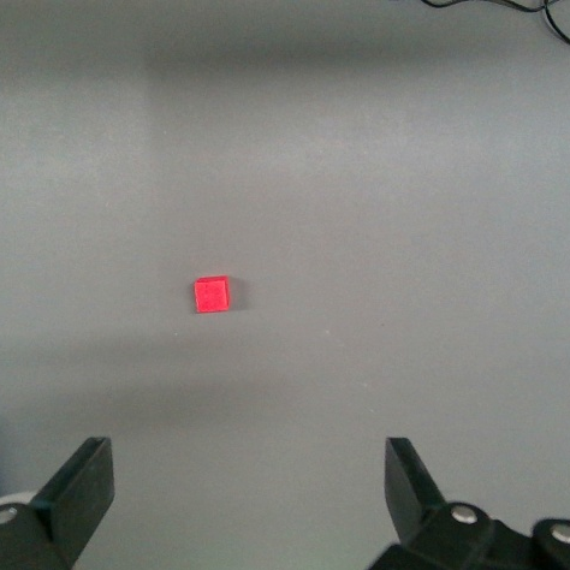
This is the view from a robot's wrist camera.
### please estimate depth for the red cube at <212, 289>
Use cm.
approximately 55.4 cm

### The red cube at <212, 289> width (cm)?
approximately 4.0 cm

